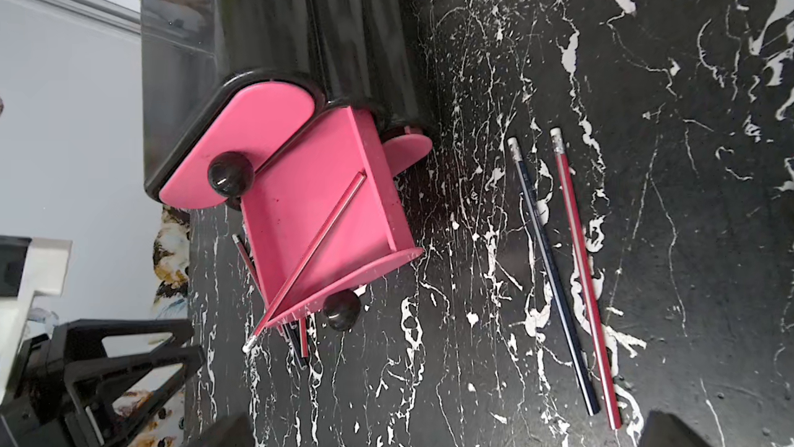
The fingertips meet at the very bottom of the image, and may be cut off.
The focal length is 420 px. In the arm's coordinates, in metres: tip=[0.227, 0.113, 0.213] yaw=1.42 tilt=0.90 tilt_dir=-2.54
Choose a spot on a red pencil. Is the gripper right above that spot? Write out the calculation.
Red pencil: pixel (558, 140)
Going straight down, the gripper lands at: (671, 332)
Error right in the picture ≈ -0.064 m
Error up in the picture ≈ 0.119 m
Picture right, in the arm's axes = (cos(yaw), sin(yaw)) = (cos(1.42), sin(1.42)) = (0.150, 0.989)
Picture up, in the arm's axes = (-sin(yaw), cos(yaw)) = (-0.989, 0.150)
Move = error right × picture right + error up × picture up = -0.064 × (0.150, 0.989) + 0.119 × (-0.989, 0.150) = (-0.127, -0.045) m
New position = tip + move = (0.227, 0.113) + (-0.127, -0.045) = (0.100, 0.068) m
Distance to move = √((-0.127)² + (-0.045)²) = 0.135 m
Lined up (within 0.02 m)? 0.135 ≥ 0.02, so no
